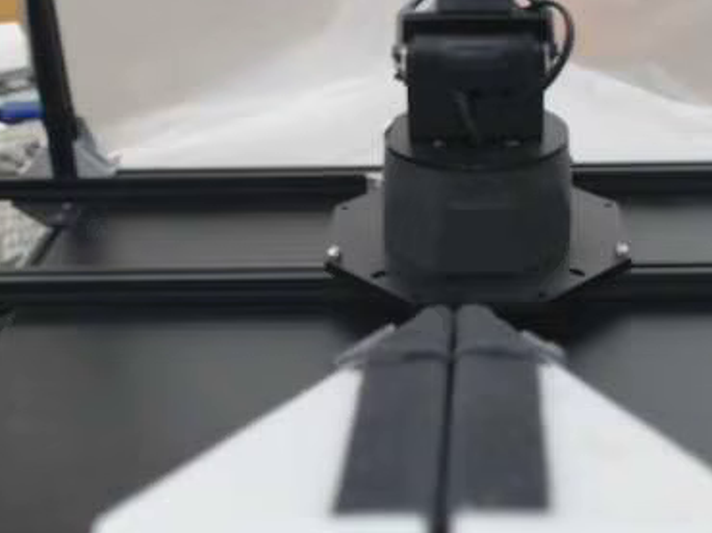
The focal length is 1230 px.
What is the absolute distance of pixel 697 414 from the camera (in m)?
0.672

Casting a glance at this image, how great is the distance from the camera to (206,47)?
100.3cm

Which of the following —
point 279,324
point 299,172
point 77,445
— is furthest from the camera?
point 299,172

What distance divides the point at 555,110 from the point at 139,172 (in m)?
0.365

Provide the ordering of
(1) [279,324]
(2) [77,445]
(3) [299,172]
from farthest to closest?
(3) [299,172] → (1) [279,324] → (2) [77,445]

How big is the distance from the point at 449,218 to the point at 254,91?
0.318m

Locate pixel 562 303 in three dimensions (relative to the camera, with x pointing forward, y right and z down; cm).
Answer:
(76.2, 12.9, 2.3)

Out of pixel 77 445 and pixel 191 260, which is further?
pixel 191 260

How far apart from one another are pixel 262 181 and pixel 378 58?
15.7cm

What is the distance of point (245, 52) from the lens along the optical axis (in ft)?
3.318

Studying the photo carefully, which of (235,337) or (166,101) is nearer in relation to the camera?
(235,337)

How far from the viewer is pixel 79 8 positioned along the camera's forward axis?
0.955m

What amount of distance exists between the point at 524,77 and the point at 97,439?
0.327m

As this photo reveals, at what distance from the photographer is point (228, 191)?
959 millimetres

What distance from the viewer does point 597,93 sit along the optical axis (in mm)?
1111

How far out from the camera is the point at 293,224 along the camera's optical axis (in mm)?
918

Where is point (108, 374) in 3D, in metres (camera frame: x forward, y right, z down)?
(0.742, -0.147, 0.065)

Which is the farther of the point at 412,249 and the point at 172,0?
the point at 172,0

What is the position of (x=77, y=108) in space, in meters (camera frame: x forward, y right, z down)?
(0.985, -0.216, -0.122)

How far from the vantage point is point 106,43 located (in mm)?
976

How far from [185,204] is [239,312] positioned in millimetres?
179

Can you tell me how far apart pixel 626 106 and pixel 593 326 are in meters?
0.381

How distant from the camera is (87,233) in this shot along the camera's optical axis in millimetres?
917
